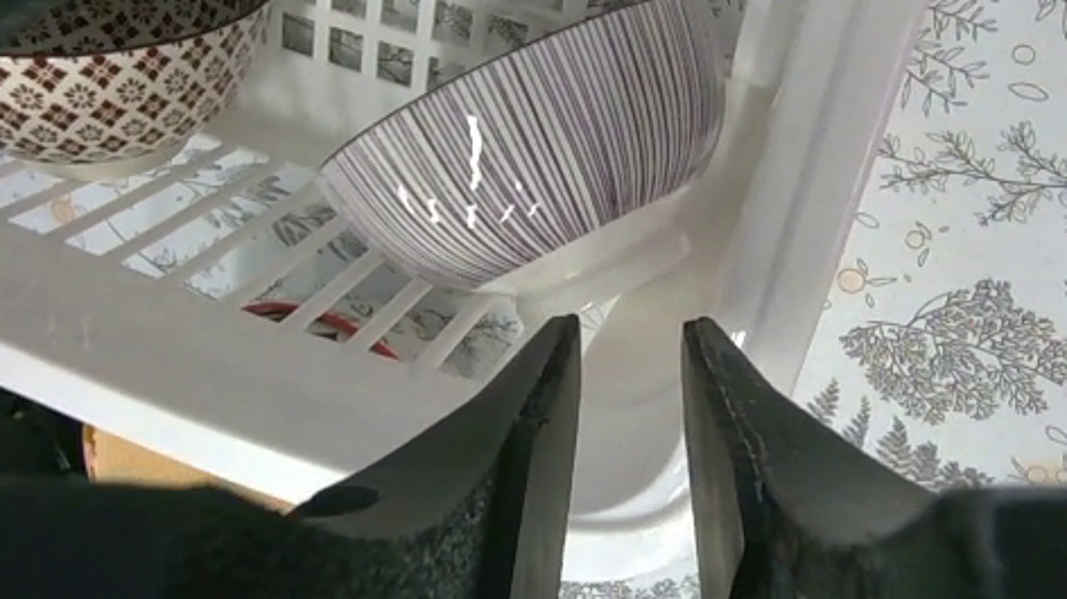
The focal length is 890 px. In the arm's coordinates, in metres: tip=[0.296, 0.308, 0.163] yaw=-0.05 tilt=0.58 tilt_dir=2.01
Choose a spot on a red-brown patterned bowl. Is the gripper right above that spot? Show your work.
Red-brown patterned bowl: at (118, 77)
Where the gripper would land: (776, 105)
Error right in the picture ≈ -0.180 m
Error up in the picture ≈ 0.016 m
Picture right, in the arm's axes = (cos(yaw), sin(yaw)) = (cos(-0.05), sin(-0.05)) = (0.999, -0.050)
Picture up, in the arm's axes = (-sin(yaw), cos(yaw)) = (0.050, 0.999)
Move = error right * picture right + error up * picture up = -0.180 * (0.999, -0.050) + 0.016 * (0.050, 0.999) = (-0.179, 0.025) m
Target = tip + move = (0.296, 0.308) + (-0.179, 0.025) = (0.117, 0.333) m
Distance to move = sqrt((-0.179)^2 + 0.025^2) = 0.181 m
Lined up (within 0.02 m)? 0.181 >= 0.02, so no
